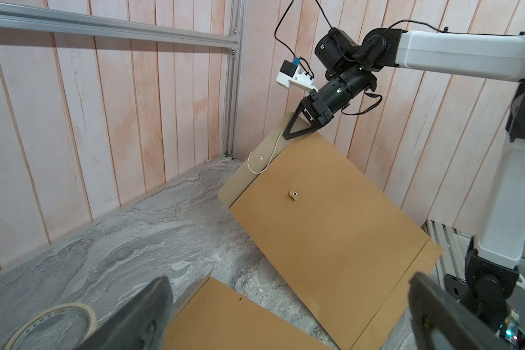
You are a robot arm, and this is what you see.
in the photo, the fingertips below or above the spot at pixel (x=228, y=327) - above
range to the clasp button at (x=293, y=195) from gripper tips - 15.1 inches
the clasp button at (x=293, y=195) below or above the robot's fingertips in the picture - above
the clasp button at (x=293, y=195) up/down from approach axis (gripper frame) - down 8.1 inches
